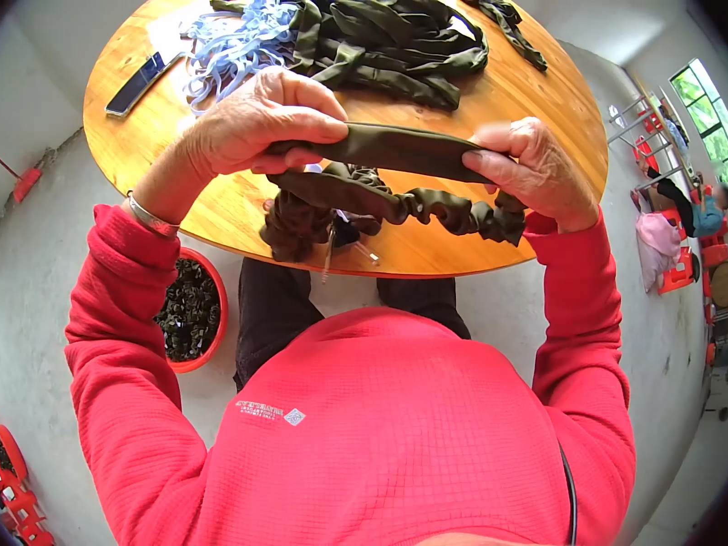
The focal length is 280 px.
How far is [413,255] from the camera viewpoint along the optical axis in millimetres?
313

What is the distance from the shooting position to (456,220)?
8.77 inches

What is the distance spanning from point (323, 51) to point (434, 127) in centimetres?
21.3

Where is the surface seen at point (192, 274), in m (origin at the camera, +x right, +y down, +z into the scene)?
(-0.572, 0.005, 0.810)

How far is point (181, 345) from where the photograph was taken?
750mm

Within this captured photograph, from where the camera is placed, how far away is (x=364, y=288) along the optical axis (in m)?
1.009

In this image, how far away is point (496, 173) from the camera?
0.173 m

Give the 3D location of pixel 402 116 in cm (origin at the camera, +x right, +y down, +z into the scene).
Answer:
(5.6, -21.9, 34.8)

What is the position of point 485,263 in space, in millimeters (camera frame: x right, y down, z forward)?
(152, -12, 329)

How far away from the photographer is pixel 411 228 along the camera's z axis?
31.5 centimetres

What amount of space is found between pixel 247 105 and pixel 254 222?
16.9 centimetres

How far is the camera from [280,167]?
0.178m

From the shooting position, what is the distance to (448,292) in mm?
608

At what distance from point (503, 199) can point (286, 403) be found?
25.2 cm

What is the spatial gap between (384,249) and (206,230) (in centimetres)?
20.5

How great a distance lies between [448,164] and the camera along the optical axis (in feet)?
0.601

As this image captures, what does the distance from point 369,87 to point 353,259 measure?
256 millimetres
